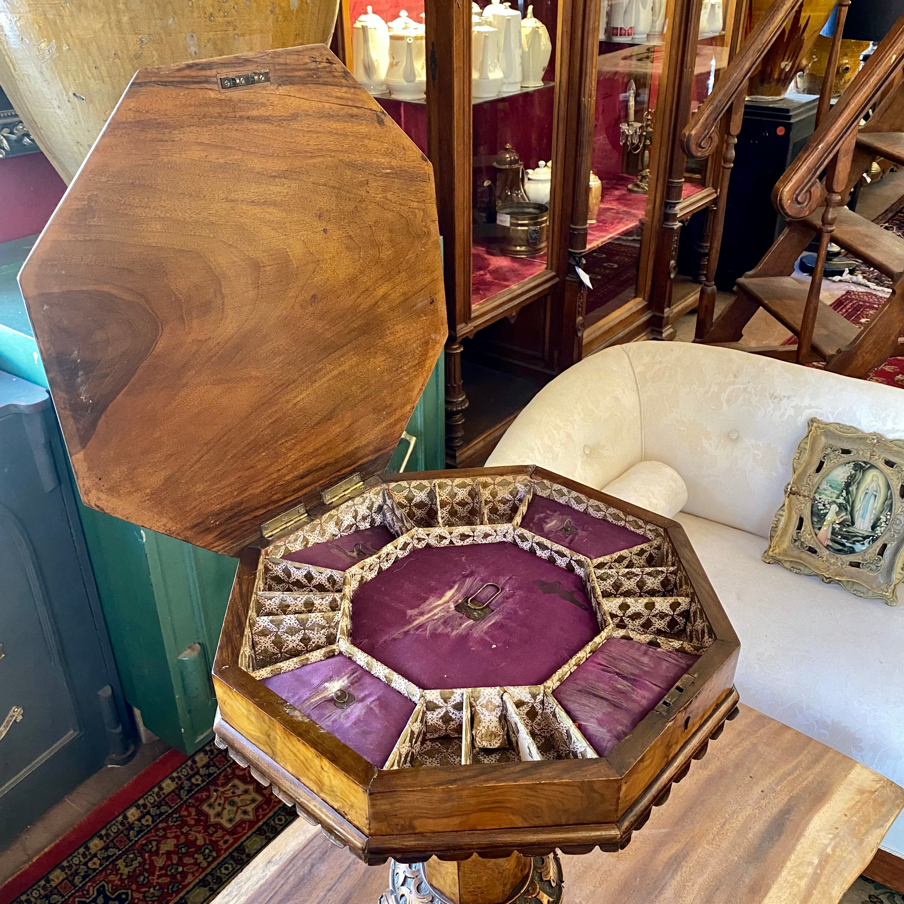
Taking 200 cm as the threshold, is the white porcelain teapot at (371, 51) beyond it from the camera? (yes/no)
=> Yes
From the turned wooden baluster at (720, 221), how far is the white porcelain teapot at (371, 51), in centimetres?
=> Approx. 159.4 cm
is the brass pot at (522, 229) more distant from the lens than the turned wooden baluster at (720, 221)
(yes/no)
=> No
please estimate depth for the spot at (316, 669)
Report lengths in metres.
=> Approx. 1.783 m
